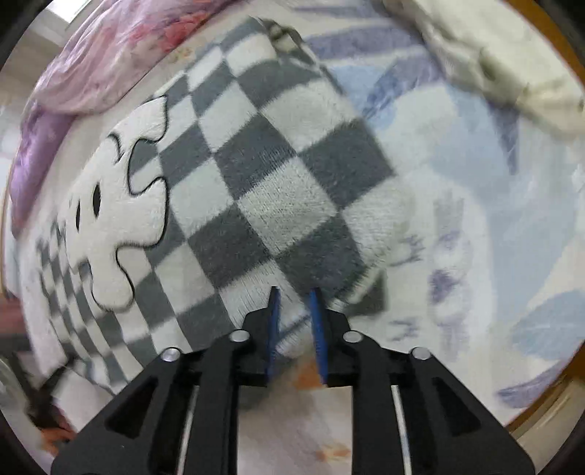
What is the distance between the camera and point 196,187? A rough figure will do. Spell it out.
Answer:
one hundred sixty-nine millimetres
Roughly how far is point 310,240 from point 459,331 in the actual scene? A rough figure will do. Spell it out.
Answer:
one hundred fifty millimetres
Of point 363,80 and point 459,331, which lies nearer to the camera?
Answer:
point 459,331
